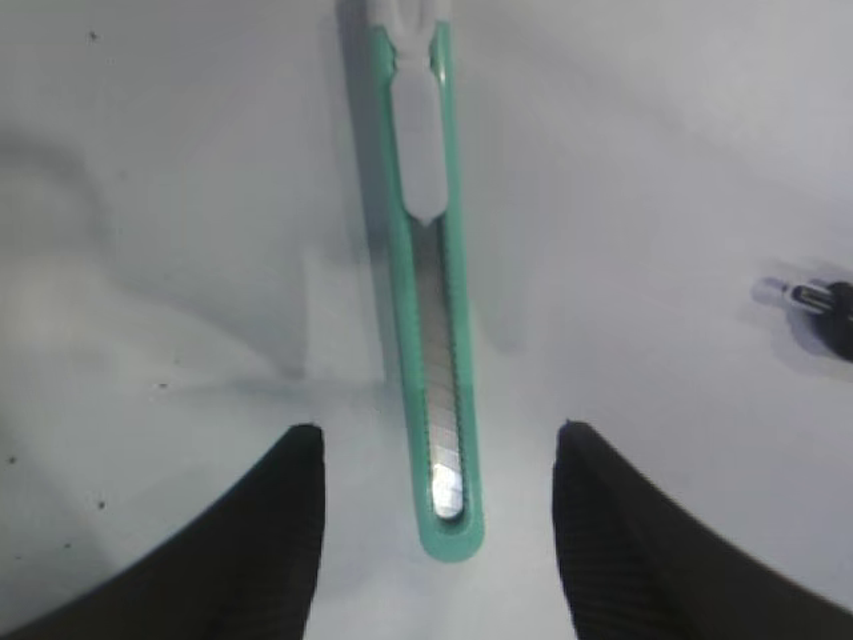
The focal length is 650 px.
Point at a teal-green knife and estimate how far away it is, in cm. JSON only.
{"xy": [413, 67], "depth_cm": 12.4}
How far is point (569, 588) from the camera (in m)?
0.111
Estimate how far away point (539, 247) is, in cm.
14.3
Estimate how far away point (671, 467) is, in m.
0.158
